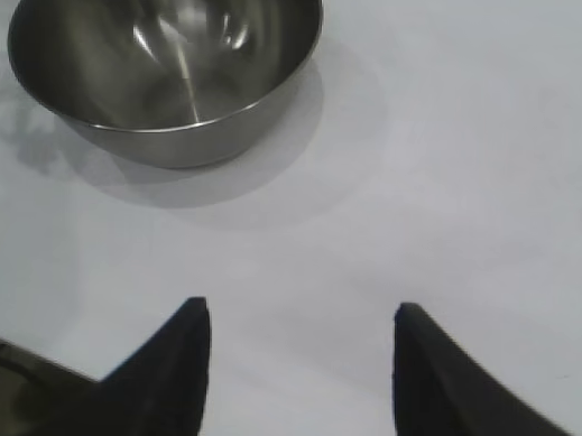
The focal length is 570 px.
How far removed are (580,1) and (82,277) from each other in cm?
35.6

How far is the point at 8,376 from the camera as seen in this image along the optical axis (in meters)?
0.28

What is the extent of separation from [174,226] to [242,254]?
0.04 m

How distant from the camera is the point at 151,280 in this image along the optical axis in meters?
0.28

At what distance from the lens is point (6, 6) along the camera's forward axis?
1.292ft

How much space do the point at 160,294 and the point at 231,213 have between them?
54 mm

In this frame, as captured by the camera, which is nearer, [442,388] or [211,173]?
[442,388]

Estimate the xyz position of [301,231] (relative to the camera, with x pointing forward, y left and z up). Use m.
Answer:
(0.293, -0.005, -0.007)

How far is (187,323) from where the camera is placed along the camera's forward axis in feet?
0.35

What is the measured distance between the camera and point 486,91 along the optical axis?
340 millimetres

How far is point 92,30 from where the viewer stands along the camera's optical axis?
0.33 m

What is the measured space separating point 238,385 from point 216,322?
0.100 ft

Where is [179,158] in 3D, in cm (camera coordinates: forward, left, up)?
(28.5, 5.5, 2.9)

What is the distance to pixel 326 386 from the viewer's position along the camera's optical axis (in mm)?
253

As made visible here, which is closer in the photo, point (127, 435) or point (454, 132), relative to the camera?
point (127, 435)

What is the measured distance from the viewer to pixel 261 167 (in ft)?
1.03

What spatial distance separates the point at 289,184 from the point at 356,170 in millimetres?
37

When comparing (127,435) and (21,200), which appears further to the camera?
(21,200)

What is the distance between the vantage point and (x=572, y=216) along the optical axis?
0.29 m

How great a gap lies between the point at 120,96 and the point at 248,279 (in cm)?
13.8

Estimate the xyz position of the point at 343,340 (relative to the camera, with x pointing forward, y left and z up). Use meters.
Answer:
(0.263, -0.024, -0.055)
